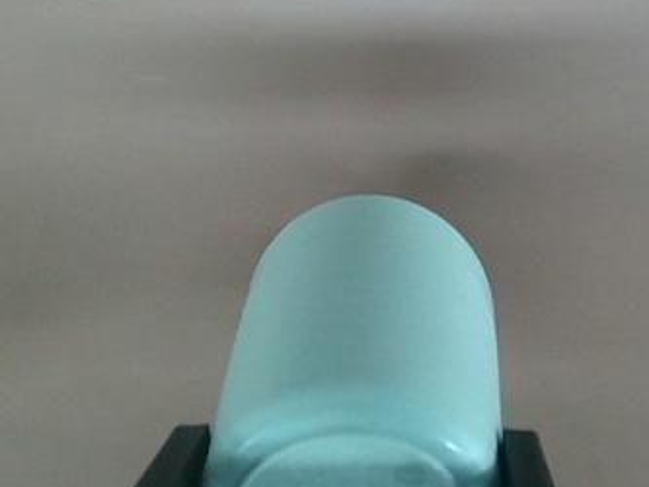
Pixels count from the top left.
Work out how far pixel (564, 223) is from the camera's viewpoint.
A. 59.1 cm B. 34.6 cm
B
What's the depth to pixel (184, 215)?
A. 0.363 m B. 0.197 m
A
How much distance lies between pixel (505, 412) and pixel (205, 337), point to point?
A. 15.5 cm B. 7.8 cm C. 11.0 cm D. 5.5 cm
A
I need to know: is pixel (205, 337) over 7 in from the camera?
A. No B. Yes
B
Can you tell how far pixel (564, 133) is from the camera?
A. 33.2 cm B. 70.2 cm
A
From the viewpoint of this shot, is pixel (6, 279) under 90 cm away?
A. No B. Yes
B
